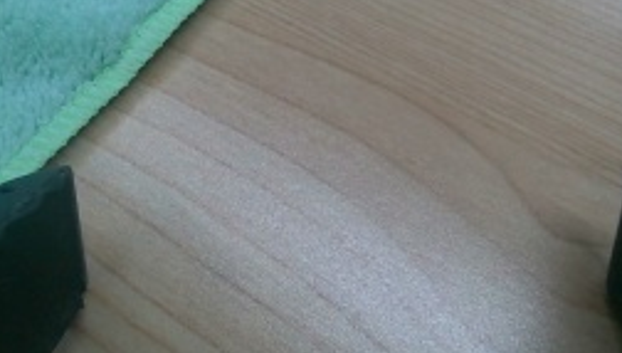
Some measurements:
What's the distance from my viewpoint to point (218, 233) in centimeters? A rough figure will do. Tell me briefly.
10 centimetres, roughly.
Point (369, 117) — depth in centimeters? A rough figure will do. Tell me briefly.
Looks like 11 centimetres.
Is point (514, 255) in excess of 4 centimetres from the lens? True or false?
True
